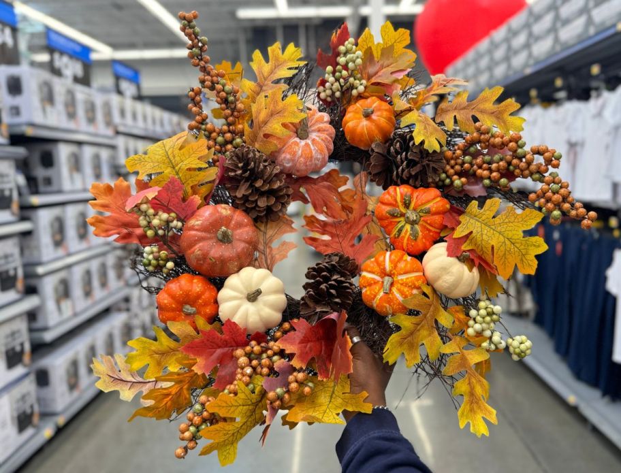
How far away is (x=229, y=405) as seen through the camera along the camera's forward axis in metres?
0.60

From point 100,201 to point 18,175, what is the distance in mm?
1849

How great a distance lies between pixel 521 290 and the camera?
363 centimetres

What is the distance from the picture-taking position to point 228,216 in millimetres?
676

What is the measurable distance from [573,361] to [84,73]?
346cm

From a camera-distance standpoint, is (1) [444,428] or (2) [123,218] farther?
(1) [444,428]

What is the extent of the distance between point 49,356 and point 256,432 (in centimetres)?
118

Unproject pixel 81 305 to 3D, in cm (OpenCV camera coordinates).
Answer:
(-135, 41, 262)

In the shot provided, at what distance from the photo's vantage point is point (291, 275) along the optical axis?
5.93 meters

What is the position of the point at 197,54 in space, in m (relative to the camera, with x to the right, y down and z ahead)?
(-0.18, -0.30, 0.72)

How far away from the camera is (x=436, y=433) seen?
2.32 metres

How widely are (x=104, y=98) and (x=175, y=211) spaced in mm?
2678

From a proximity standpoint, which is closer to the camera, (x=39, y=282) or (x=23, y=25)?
(x=39, y=282)

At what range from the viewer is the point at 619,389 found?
7.39 feet

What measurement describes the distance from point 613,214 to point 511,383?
132 cm

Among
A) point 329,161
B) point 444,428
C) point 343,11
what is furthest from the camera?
point 343,11

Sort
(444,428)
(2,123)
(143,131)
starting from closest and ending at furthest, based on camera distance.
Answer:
(2,123) → (444,428) → (143,131)

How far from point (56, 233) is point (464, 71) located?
3.41 m

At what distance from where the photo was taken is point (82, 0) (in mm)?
7598

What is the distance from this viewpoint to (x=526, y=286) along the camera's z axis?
142 inches

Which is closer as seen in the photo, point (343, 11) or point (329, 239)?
point (329, 239)

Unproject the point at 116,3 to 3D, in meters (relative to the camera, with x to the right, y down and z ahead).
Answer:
(-3.37, -4.05, 7.68)

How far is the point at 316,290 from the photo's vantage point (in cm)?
65
